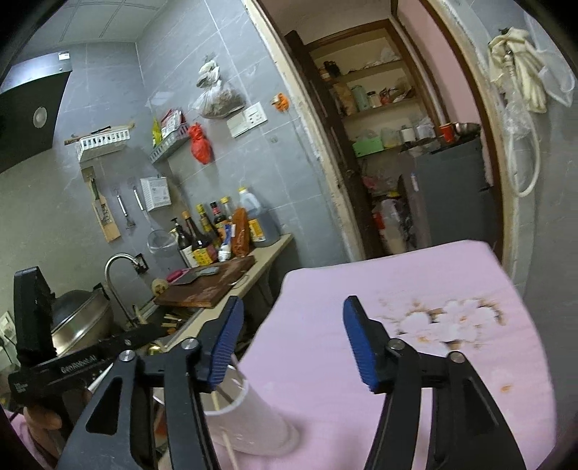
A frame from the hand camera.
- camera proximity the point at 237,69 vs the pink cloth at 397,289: the pink cloth at 397,289
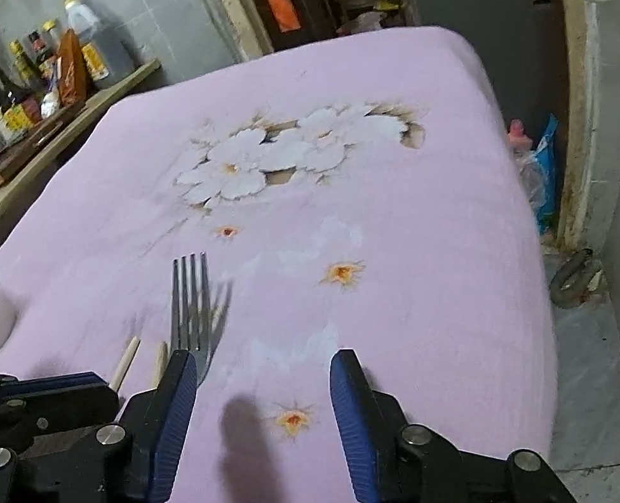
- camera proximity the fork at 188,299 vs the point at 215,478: the point at 215,478
